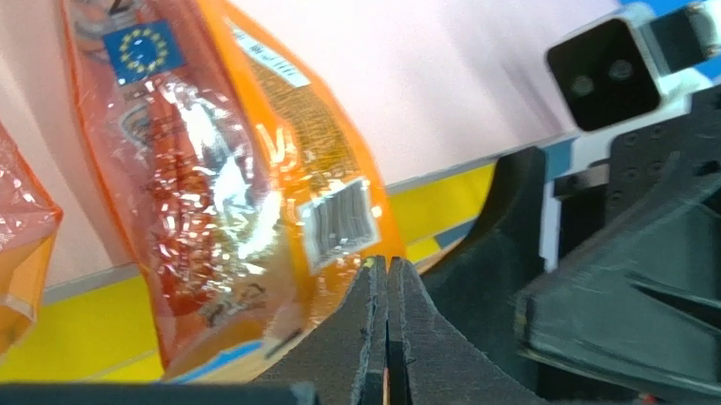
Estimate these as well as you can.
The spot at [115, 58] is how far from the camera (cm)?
The camera is 15.2 centimeters from the spot at [115, 58].

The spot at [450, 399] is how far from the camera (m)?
Approximately 0.071 meters.

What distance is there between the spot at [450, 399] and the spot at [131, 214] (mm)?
Estimated: 98 millimeters.

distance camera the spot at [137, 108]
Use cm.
Roughly 14.8 centimeters.

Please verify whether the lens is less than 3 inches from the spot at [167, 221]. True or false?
False.

